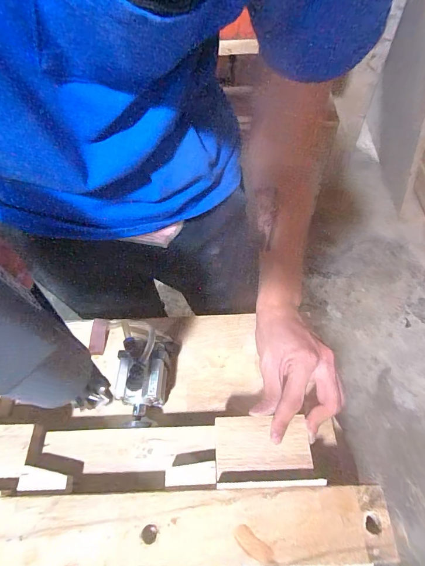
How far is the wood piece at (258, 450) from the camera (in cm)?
33.6
